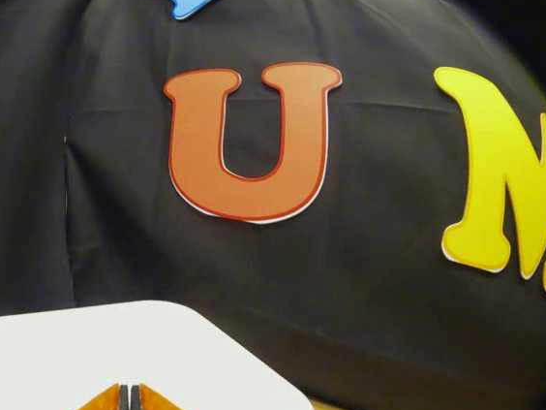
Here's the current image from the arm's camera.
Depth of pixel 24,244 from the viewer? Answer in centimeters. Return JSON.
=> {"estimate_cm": 50.8}
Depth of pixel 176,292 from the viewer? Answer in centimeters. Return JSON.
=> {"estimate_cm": 54.4}
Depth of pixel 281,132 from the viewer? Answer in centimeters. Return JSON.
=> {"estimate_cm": 48.0}
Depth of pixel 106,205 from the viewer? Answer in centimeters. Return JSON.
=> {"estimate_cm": 57.1}
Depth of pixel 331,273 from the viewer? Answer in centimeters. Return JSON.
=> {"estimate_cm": 44.9}
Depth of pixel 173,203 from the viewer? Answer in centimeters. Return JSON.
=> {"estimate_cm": 53.6}
